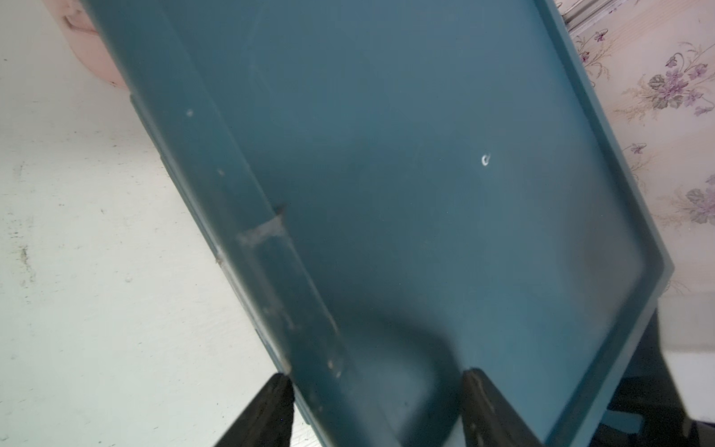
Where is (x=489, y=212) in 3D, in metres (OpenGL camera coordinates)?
(0.052, 0.004, -0.114)

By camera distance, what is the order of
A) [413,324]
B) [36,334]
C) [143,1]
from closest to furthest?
[143,1], [413,324], [36,334]

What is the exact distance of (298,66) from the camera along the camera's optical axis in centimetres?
8.9

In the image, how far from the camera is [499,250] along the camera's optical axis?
113 millimetres

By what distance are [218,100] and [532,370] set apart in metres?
0.135

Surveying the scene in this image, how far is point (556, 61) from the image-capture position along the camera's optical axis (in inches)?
6.14

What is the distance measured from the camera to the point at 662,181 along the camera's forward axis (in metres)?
0.552

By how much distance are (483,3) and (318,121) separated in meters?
0.108

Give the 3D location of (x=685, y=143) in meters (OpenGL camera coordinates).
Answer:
(0.618, 0.141, -0.515)

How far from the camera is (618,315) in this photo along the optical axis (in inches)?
5.44

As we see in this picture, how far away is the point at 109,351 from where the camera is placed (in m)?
0.240

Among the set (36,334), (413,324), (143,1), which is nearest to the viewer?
(143,1)

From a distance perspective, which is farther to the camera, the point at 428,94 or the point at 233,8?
the point at 428,94

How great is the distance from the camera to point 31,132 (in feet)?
0.794

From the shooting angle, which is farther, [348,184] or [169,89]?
[348,184]

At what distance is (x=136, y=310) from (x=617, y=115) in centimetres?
86.1

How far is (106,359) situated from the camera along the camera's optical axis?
0.783 ft

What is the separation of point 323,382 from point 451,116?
3.76 inches

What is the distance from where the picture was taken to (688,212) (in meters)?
0.527

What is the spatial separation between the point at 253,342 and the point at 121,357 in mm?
91

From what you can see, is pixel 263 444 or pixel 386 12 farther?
pixel 386 12

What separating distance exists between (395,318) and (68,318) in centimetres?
26.4

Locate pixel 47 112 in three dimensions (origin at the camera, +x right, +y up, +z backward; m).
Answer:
(-0.237, 0.080, -0.247)
